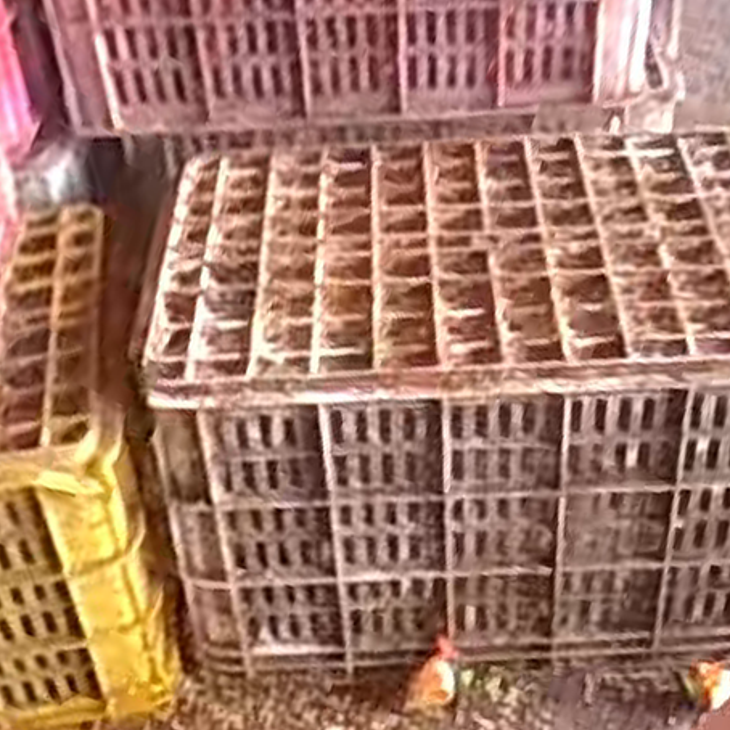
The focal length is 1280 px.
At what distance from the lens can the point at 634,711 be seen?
0.984m

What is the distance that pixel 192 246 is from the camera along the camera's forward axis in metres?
1.019

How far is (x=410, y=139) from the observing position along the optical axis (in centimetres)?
116.4

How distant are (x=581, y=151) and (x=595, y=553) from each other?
353 mm

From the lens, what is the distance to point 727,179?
1.047 meters

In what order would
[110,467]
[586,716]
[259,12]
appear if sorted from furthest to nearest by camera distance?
[259,12] > [586,716] > [110,467]

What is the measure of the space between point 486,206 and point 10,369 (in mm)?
390

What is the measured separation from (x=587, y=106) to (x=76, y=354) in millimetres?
506

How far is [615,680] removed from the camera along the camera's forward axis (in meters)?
0.999

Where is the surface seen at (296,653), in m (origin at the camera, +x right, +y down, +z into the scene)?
(-0.055, 0.231, 1.011)

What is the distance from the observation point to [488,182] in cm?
107.9

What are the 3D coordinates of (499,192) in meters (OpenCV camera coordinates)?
(0.109, -0.138, 1.062)

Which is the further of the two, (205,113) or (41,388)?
(205,113)

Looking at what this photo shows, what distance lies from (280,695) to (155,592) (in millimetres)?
130

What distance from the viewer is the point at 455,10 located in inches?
44.09

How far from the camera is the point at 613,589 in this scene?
978 millimetres

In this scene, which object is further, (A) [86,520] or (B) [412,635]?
(B) [412,635]

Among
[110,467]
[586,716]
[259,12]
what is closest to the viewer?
[110,467]

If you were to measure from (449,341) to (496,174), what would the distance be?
0.797 feet

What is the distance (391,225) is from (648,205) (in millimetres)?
203

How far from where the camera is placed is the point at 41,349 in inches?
37.70

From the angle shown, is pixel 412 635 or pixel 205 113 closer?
pixel 412 635

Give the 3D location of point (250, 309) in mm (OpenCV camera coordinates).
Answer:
(-83, -39, 951)
